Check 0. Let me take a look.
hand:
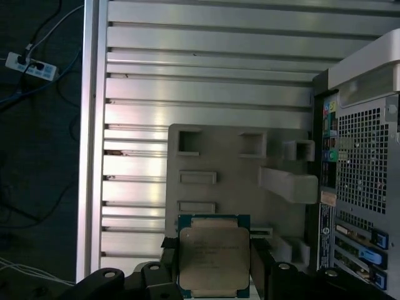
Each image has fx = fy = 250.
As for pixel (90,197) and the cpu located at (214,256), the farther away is pixel (90,197).
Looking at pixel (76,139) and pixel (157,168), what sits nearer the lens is pixel (157,168).
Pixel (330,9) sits 15.3 inches from the camera.
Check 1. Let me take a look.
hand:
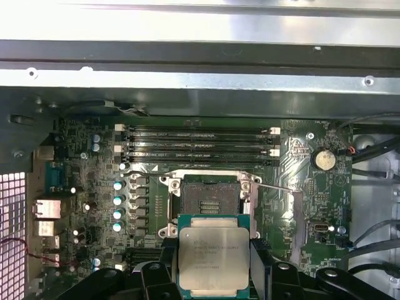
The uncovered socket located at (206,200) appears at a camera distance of 9.8 inches.
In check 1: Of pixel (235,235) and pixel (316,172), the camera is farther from pixel (316,172).
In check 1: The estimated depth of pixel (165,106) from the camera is 8.5 inches.
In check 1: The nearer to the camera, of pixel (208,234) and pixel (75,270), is pixel (208,234).
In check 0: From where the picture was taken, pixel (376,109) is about 10.3 inches away.
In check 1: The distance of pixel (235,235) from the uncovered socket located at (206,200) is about 4.1 inches.
